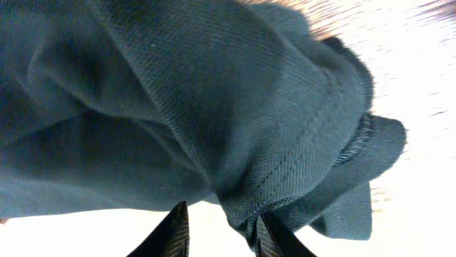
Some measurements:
(1) In the gripper's frame of reference, is the dark garment @ (179,100) up or down from the jaws' axis, and how much? Answer in a sentence.
Solution: According to the wrist camera, the dark garment @ (179,100) sits relative to the claw's center line at 4.9 cm up.
(2) Relative to my fingertips, how far to the side is the dark garment @ (179,100)? Answer in a sentence.
Solution: The side offset from the fingertips to the dark garment @ (179,100) works out to 1.4 cm to the left.
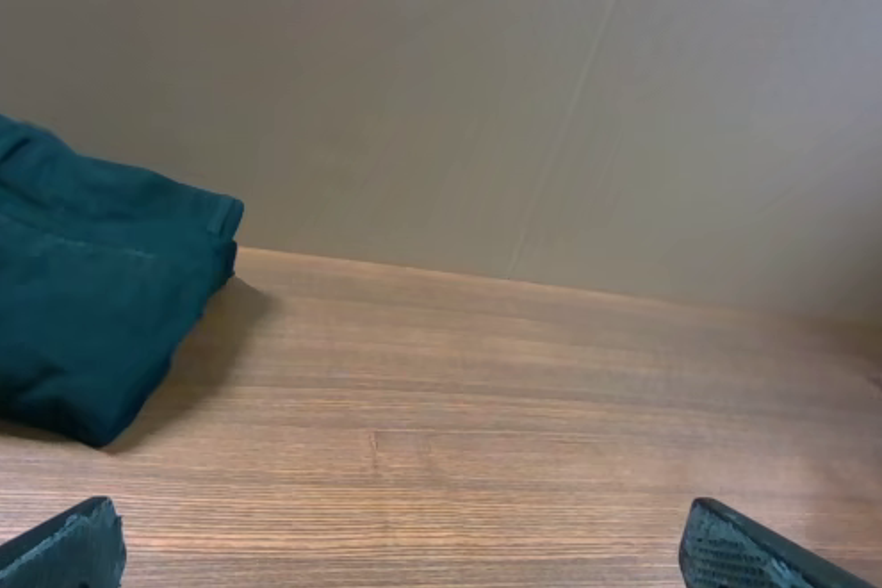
(3) Relative to my fingertips, how far to the side is the dark fabric @ (36,259)? Answer in a sentence.
Solution: The side offset from the fingertips to the dark fabric @ (36,259) works out to 23.0 cm to the left.
